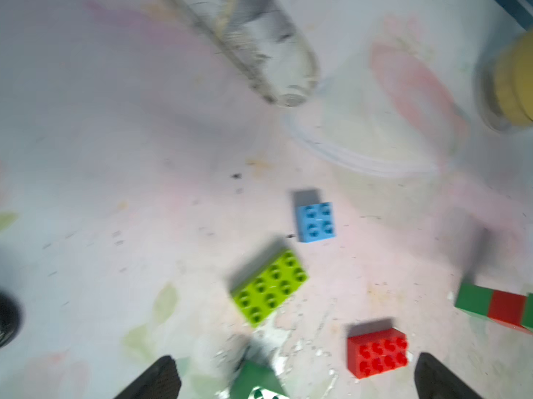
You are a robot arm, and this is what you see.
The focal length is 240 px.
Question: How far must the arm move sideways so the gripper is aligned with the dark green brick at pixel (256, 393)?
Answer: 30 millimetres to the left.

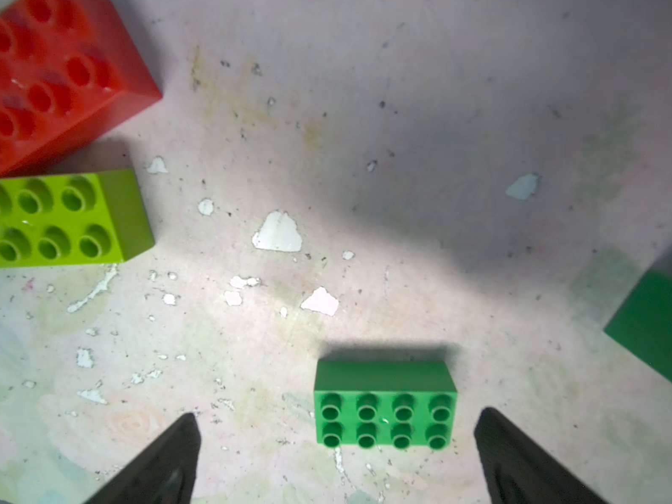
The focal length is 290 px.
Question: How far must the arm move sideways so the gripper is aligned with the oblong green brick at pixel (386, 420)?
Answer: 23 millimetres to the right.

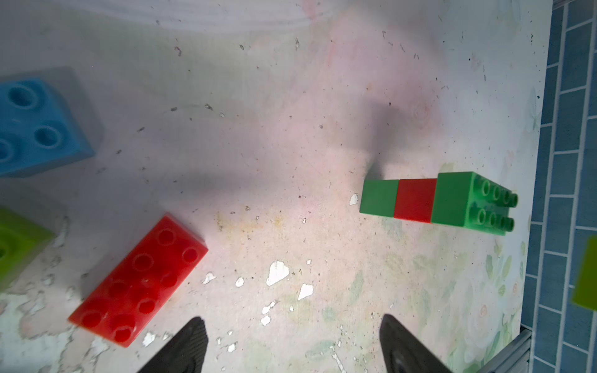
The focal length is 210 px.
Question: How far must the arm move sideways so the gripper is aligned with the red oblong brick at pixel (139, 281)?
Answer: 82 millimetres to the left.

